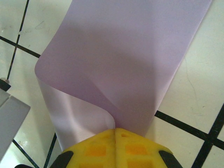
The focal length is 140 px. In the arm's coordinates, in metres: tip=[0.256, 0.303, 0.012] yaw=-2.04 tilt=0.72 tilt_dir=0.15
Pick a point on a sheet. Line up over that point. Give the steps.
Sheet: at (122, 56)
Where the gripper would land: (115, 136)
Gap right in the picture ≈ 0.008 m
Gap up in the picture ≈ 0.053 m
Picture right, in the arm's axes = (cos(yaw), sin(yaw)) = (cos(-2.04), sin(-2.04)) = (-0.452, -0.892)
Picture up, in the arm's axes = (-sin(yaw), cos(yaw)) = (0.892, -0.452)
Move = gap right × picture right + gap up × picture up = 0.008 × (-0.452, -0.892) + 0.053 × (0.892, -0.452) = (0.044, -0.031) m
Goal = tip + move = (0.256, 0.303) + (0.044, -0.031) = (0.300, 0.272) m
Length of the move = √(0.044² + (-0.031)²) = 0.054 m
Lined up before the move (within 0.02 m)? 0.054 ≥ 0.02, so no
